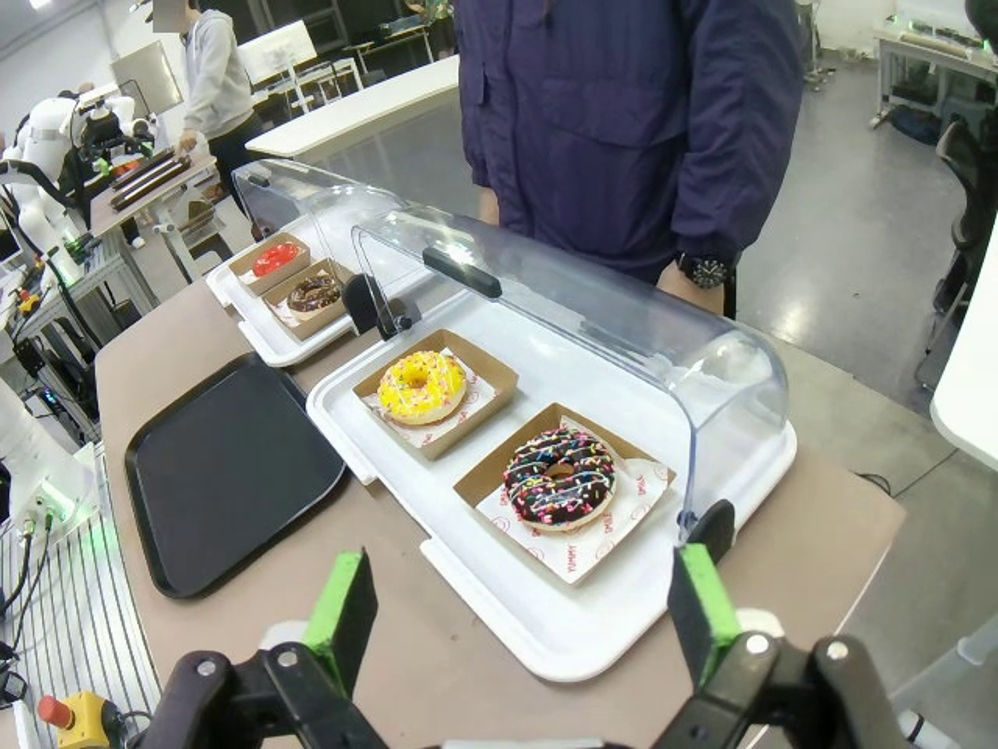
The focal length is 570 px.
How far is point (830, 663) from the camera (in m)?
0.078
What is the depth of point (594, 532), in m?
0.427
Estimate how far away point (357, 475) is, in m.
0.538
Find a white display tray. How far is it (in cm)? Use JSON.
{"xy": [566, 631], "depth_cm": 39.2}
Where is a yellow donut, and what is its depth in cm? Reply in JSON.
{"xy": [421, 390], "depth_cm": 56.4}
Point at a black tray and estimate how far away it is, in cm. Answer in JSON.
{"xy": [230, 467], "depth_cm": 62.2}
